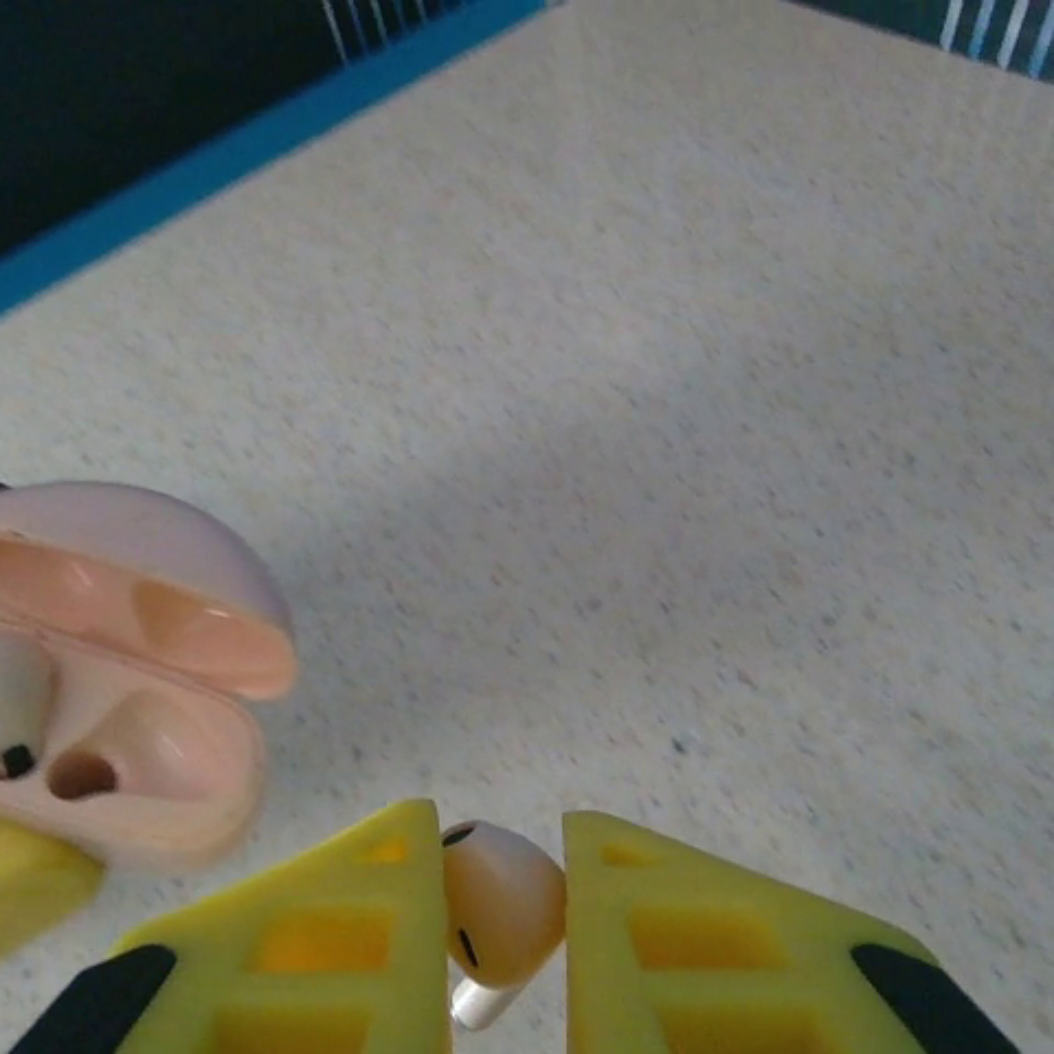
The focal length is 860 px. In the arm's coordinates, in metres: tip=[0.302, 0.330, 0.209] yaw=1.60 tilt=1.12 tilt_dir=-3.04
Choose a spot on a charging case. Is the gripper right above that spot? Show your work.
Charging case: at (152, 620)
Going straight down, the gripper lands at: (507, 855)
Offset right in the image ≈ -0.043 m
Offset up in the image ≈ 0.027 m
Image right, in the arm's axes = (cos(yaw), sin(yaw)) = (cos(1.60), sin(1.60)) = (-0.029, 1.000)
Image up, in the arm's axes = (-sin(yaw), cos(yaw)) = (-1.000, -0.029)
Move = offset right × image right + offset up × image up = -0.043 × (-0.029, 1.000) + 0.027 × (-1.000, -0.029) = (-0.026, -0.044) m
New position = tip + move = (0.302, 0.330) + (-0.026, -0.044) = (0.276, 0.286) m
Length of the move = √((-0.026)² + (-0.044)²) = 0.051 m
Lined up (within 0.02 m)? 0.051 ≥ 0.02, so no
